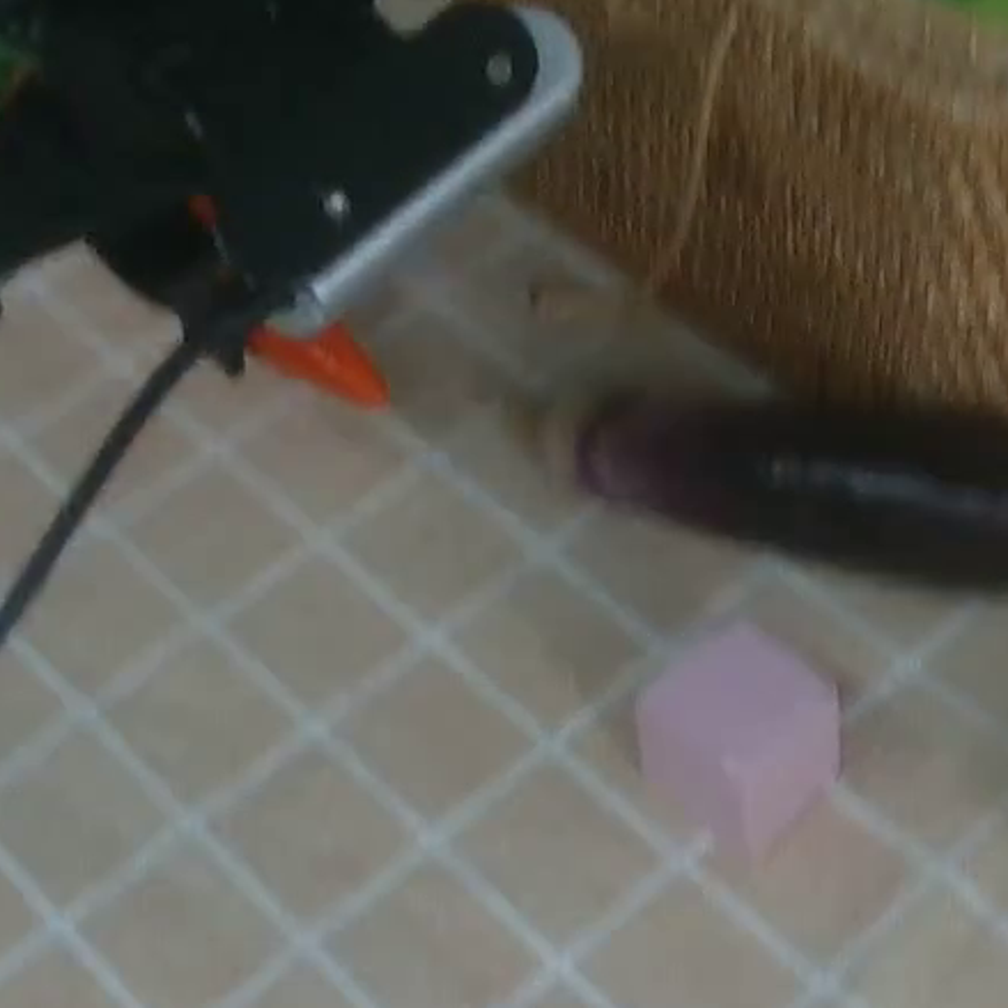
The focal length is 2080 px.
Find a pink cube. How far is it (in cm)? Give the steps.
Location: (742, 703)
Opposite edges: (673, 666), (811, 804)
Apparent size = √((811 − 673)² + (804 − 666)²) = 195 px
Actual size ≈ 4.8 cm
Depth = focal length × actual size ÷ apparent size = 2080 × 4.8 ÷ 195 = 51.2 cm
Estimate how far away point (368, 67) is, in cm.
43.5
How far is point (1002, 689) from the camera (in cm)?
52.4
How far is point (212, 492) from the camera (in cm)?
58.9
